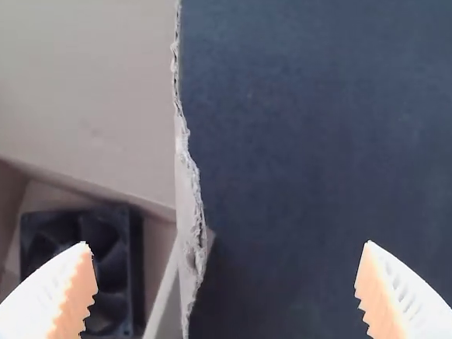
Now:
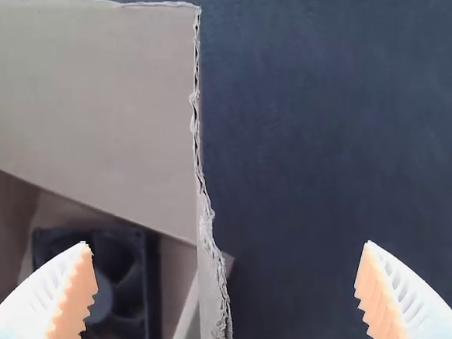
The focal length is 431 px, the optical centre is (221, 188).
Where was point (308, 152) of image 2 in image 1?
[283, 135]
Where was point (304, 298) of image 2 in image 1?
[282, 275]
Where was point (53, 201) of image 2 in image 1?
[41, 188]
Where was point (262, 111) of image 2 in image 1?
[238, 98]
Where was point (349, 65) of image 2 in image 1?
[322, 54]
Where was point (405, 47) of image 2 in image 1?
[376, 36]
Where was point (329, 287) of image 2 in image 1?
[307, 263]
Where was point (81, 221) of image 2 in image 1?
[68, 205]
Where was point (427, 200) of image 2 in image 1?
[401, 180]
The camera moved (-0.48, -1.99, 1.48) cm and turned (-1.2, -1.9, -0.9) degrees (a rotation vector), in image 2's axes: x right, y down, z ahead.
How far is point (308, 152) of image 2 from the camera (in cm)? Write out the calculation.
In image 1: (283, 135)
Lens distortion: small
Without the rotation = (283, 135) rotated by (1.2, 1.9, 0.9) degrees = (299, 127)
Disparity in y = 127 - 152 = -25 px
Pixels from centre = 127 - 188 = -61 px
Depth = (focal length × move down - pixels from centre × move ahead) / disparity = (431 × (-1.99) - (-61) × 1.48) / (-25) = (-857.69 - (-90.28)) / (-25) = -767.41 / (-25) = 30.7 cm
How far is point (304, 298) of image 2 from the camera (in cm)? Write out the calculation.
In image 1: (282, 275)
Lens distortion: too large to triangulate
Depth by eye ≈ 28.6 cm
